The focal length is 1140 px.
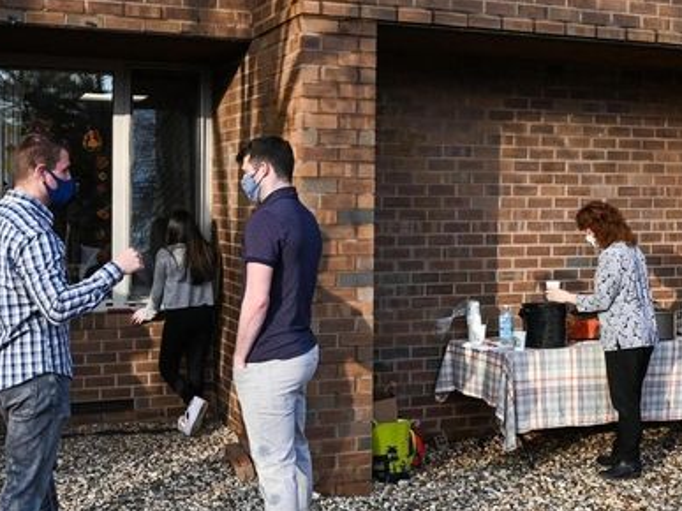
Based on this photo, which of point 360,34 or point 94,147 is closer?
point 360,34

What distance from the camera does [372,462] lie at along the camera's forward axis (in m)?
6.98

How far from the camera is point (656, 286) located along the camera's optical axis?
353 inches

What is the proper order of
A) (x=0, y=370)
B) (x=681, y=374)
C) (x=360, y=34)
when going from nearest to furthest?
(x=0, y=370) → (x=360, y=34) → (x=681, y=374)

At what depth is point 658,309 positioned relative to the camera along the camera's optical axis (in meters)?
8.57

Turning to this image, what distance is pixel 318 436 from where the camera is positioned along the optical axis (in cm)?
657

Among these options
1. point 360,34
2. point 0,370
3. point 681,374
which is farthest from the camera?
point 681,374

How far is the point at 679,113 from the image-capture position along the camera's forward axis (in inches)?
357

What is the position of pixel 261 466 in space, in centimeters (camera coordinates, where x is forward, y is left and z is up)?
(477, 33, -88)

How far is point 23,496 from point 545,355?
157 inches

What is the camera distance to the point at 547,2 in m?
7.38

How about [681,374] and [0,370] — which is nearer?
[0,370]

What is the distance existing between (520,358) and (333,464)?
1.55 metres

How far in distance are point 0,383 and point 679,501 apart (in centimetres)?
410

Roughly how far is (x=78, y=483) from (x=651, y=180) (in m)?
4.97

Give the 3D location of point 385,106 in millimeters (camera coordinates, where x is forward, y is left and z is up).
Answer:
(8007, -309, 1043)

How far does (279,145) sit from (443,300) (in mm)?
3574

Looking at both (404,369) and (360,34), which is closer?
(360,34)

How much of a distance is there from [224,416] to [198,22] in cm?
280

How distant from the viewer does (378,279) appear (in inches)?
317

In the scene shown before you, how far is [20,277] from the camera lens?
4498 millimetres

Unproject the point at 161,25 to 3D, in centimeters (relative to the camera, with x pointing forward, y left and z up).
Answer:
(730, 114, 146)

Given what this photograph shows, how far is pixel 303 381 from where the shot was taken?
479cm
